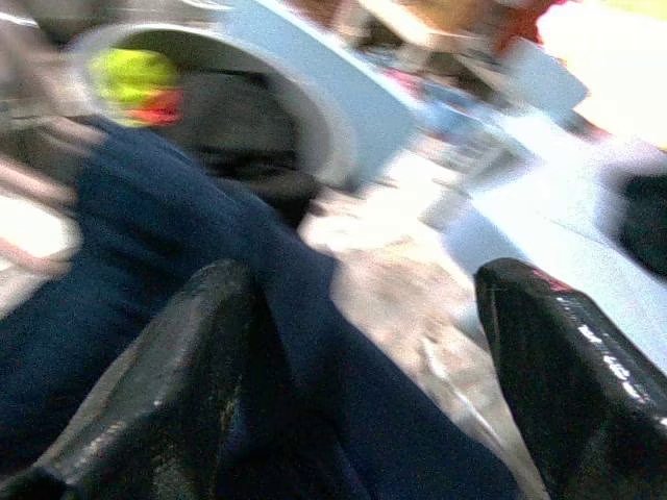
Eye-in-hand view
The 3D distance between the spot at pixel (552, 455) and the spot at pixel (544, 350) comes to 1.8 centimeters.
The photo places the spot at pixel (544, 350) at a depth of 7.2 centimeters.
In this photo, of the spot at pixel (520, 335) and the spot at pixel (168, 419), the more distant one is the spot at pixel (520, 335).
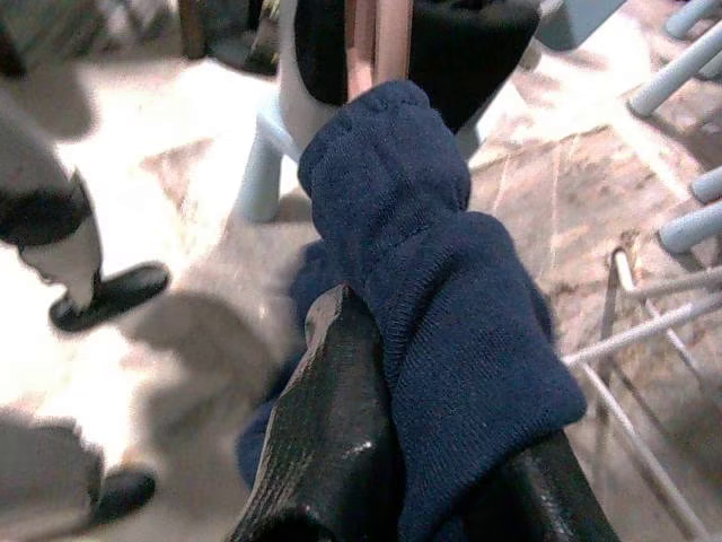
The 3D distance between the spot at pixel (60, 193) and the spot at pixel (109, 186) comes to 45.5 centimeters.
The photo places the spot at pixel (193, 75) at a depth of 98.1 centimeters.
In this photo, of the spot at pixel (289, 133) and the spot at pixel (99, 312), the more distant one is the spot at pixel (99, 312).
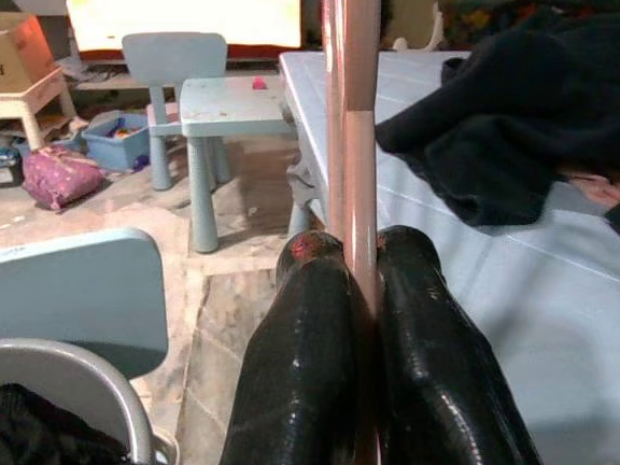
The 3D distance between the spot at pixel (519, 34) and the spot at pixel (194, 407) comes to 96.9 centimeters.
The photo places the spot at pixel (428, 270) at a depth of 7.6 centimeters.
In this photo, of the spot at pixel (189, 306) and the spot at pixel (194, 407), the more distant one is the spot at pixel (189, 306).
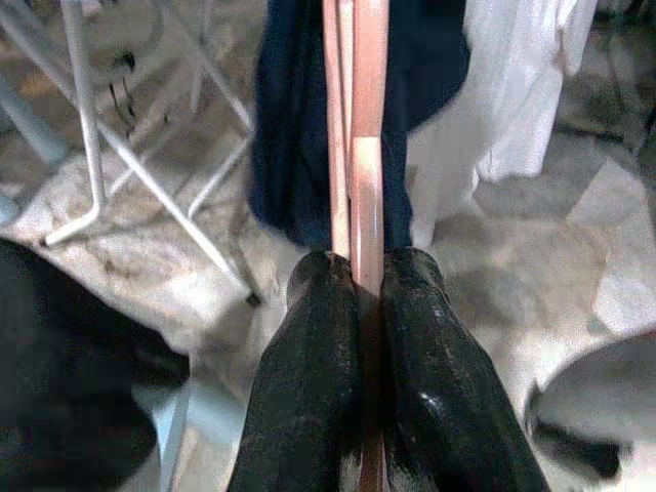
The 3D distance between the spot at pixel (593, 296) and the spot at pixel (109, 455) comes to 99.1 centimeters.
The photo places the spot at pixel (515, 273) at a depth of 96.0 centimeters.
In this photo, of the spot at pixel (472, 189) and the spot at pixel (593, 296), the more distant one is the spot at pixel (472, 189).
